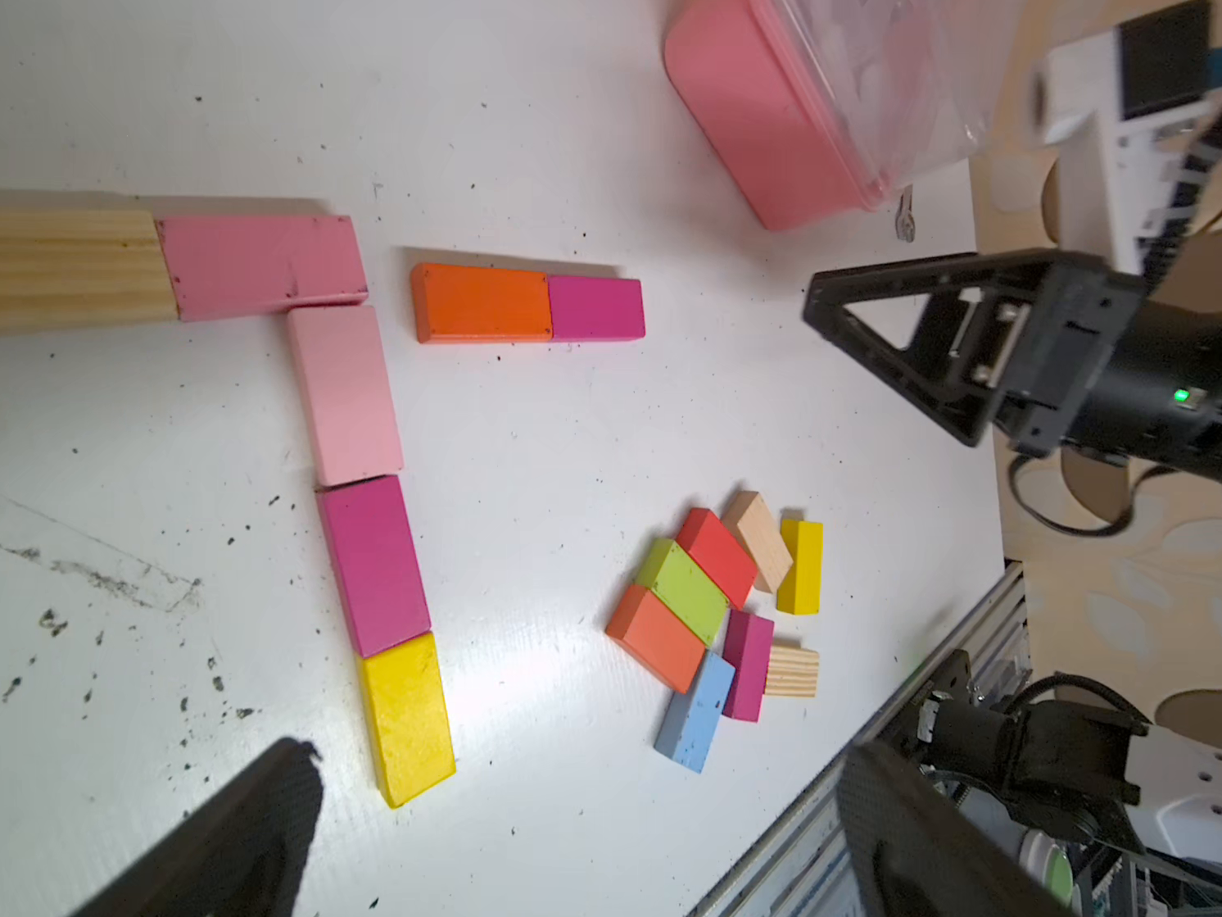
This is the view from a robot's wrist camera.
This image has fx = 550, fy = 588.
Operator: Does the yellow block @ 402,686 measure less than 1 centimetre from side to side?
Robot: no
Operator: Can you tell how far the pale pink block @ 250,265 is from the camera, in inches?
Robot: 7.3 inches
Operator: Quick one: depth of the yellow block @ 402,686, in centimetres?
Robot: 21.5 centimetres
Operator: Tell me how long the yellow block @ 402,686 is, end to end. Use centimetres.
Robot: 5.7 centimetres
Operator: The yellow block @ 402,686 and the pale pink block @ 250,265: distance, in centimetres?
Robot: 15.4 centimetres
